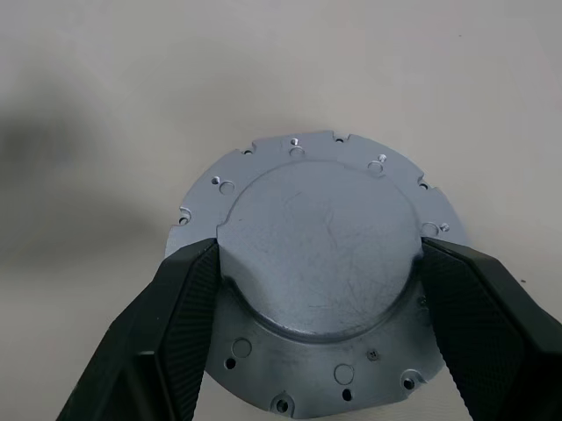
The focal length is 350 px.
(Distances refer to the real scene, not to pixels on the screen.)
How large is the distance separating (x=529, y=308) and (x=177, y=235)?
8.3 cm

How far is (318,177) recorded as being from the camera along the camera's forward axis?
0.335 ft

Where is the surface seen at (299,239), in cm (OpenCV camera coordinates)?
(0.6, 0.8, 9.5)

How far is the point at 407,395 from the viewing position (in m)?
0.079

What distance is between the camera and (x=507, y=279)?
0.222ft

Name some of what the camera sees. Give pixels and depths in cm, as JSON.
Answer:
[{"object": "lid", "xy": [320, 264], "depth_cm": 9.2}]

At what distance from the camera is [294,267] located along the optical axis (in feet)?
0.301

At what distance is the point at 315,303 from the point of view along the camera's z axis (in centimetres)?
8.7

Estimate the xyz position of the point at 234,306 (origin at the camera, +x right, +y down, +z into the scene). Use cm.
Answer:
(-1.1, 2.6, 9.2)

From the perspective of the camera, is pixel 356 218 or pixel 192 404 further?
pixel 356 218

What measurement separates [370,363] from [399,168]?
0.196 ft

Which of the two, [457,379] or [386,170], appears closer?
[457,379]

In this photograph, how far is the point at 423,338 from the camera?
86 millimetres

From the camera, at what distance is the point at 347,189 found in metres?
0.101

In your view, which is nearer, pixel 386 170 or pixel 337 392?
pixel 337 392

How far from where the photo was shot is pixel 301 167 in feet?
0.341

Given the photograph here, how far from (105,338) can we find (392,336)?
66mm

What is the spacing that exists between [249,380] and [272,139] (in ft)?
0.234
